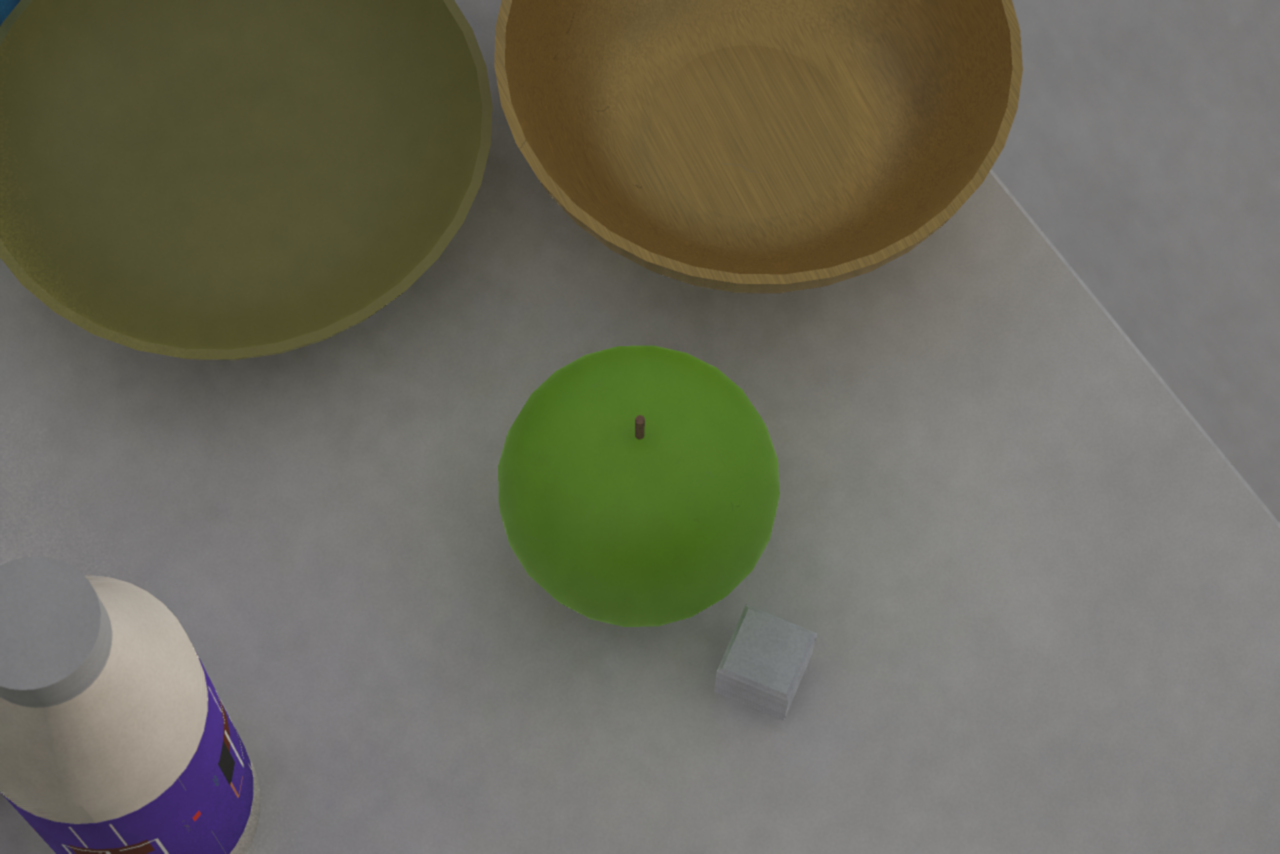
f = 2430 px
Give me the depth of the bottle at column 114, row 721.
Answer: 21.3 inches.
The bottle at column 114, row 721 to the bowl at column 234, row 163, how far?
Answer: 9.7 inches.
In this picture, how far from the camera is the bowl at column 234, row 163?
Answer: 29.1 inches.
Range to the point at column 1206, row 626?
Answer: 27.0 inches.
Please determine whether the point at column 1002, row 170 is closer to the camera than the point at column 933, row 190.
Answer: No.
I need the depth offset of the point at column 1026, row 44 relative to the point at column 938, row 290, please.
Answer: 16.3 inches.
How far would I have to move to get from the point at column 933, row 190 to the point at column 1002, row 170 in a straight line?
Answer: 21.1 inches.
